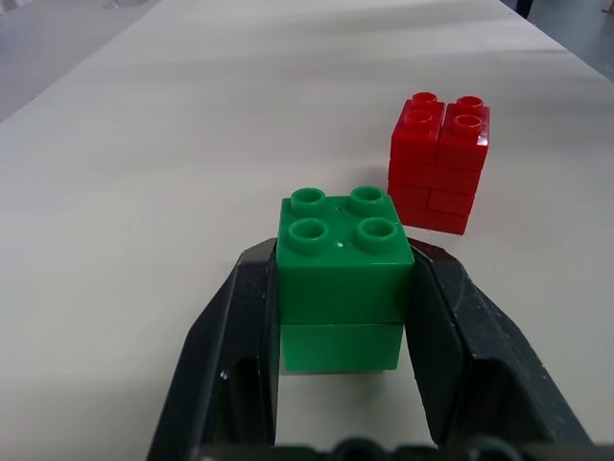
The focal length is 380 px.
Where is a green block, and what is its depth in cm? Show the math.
Position in the image: (344, 274)
Edge pixels: (277, 256), (411, 254)
Apparent size = √((411 - 277)² + (256 - 254)²) = 134 px
Real size ≈ 2.9 cm
Depth = focal length × real size / apparent size = 380 × 2.9 / 134 = 8.2 cm
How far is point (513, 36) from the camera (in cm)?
29.7
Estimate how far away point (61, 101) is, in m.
0.257
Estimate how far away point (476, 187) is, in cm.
12.7
